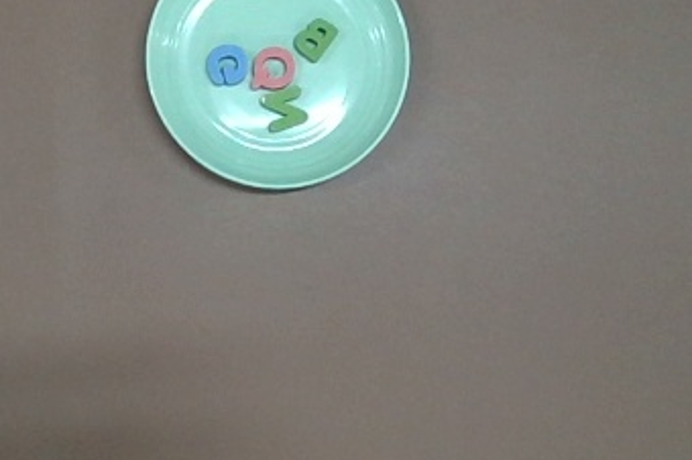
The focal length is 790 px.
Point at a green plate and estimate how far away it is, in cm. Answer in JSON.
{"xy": [275, 37], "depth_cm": 60.9}
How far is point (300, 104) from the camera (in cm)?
60.7
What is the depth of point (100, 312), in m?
0.604
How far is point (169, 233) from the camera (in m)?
0.606
